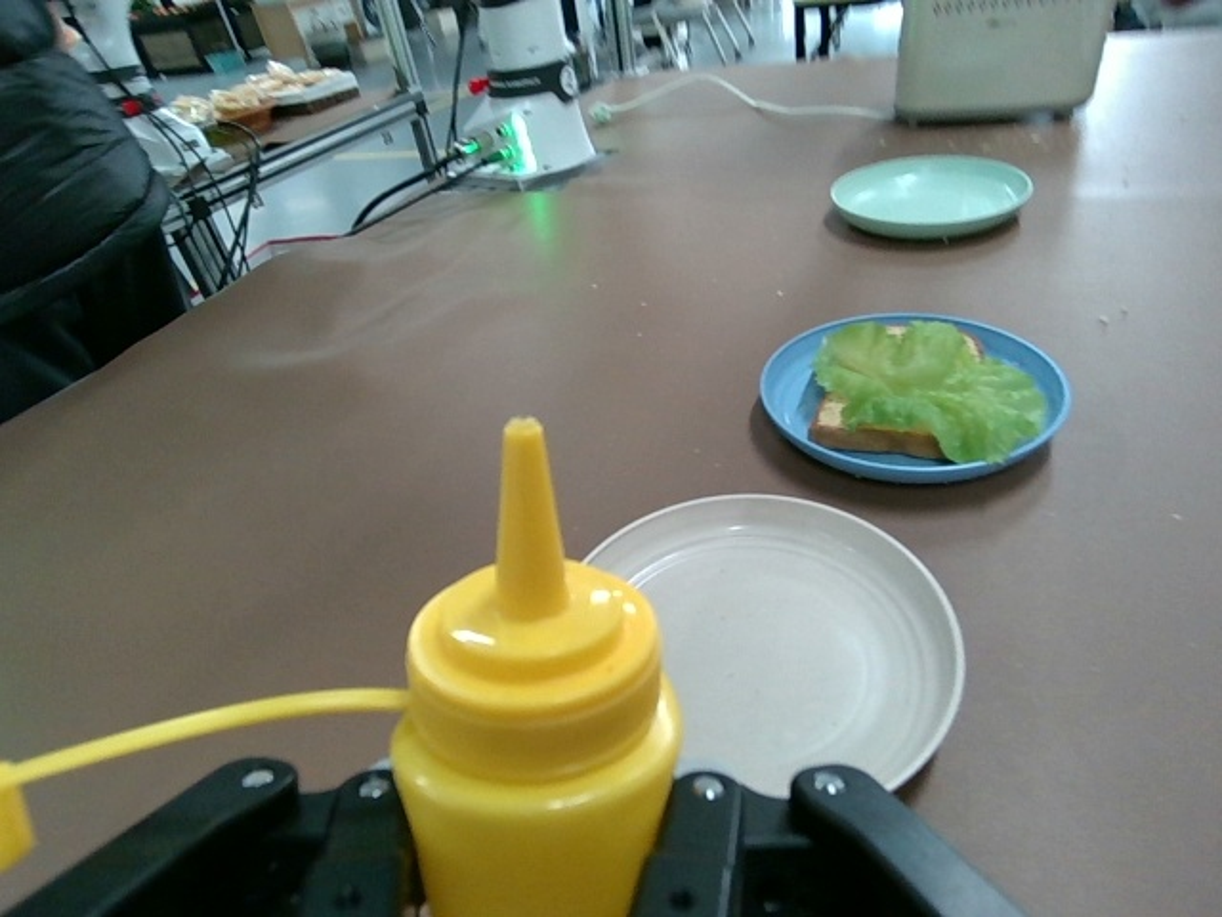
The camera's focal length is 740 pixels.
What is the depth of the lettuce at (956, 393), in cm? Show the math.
Physical size ≈ 15.2 cm
Opposite edges: (820, 351), (1044, 421)
Size in pixels = √((1044 − 820)² + (421 − 351)²) = 235 px
Depth = focal length × physical size ÷ size in pixels = 740 × 15.2 ÷ 235 = 47.9 cm
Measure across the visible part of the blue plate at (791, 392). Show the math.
Physical size ≈ 19.4 cm
Opposite edges: (762, 398), (1070, 398)
Size in pixels = 1070 − 762 = 308 px
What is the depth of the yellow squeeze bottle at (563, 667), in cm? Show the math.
Physical size ≈ 3.5 cm
Opposite edges: (407, 667), (659, 667)
Size in pixels = 659 − 407 = 252 px
Depth = focal length × physical size ÷ size in pixels = 740 × 3.5 ÷ 252 = 10.3 cm
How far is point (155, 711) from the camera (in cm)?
39.8
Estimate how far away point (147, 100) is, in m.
1.48
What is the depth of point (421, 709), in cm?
10.3
